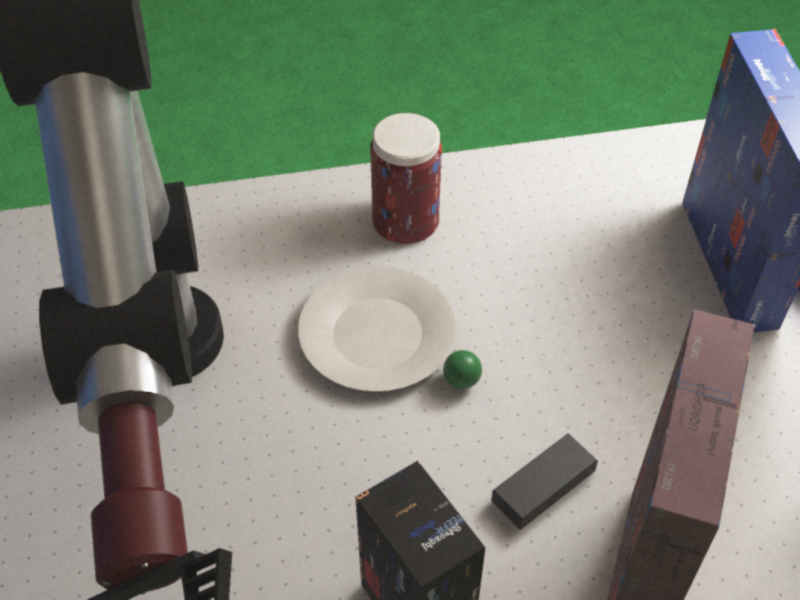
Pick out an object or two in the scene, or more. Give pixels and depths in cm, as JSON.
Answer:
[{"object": "box", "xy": [751, 180], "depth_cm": 114.1}]

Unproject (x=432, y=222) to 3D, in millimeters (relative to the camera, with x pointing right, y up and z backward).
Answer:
(39, 94, -1298)

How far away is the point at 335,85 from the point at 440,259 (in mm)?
1708

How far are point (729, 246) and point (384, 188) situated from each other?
0.398 m

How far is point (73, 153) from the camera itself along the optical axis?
0.793 meters

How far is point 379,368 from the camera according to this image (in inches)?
46.83

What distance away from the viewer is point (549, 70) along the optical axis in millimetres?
2943

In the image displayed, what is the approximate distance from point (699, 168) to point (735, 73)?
0.157 m

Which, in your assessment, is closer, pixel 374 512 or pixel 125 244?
pixel 125 244

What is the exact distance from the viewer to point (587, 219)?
1.339 meters

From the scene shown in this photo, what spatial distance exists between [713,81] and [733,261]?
6.066 feet

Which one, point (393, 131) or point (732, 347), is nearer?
point (732, 347)

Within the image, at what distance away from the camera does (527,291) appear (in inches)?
49.79

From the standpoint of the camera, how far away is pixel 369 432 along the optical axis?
3.745 ft

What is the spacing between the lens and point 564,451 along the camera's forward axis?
1.099 m

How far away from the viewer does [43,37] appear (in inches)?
30.29

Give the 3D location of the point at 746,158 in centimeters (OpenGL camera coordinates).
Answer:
(37.0, 15.1, -114.8)

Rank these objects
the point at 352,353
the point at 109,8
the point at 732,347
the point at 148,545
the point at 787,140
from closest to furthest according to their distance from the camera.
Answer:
1. the point at 148,545
2. the point at 109,8
3. the point at 732,347
4. the point at 787,140
5. the point at 352,353
